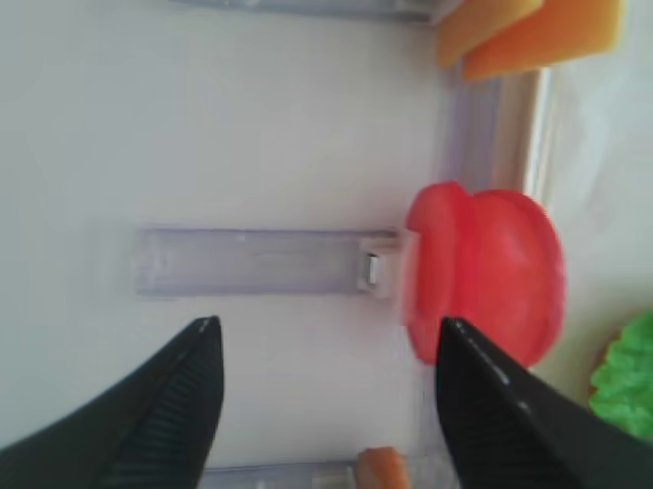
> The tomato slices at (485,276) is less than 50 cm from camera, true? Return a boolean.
true
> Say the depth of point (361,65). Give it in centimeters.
25.1 cm
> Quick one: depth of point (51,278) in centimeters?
24.5 cm
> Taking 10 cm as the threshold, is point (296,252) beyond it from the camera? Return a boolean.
true
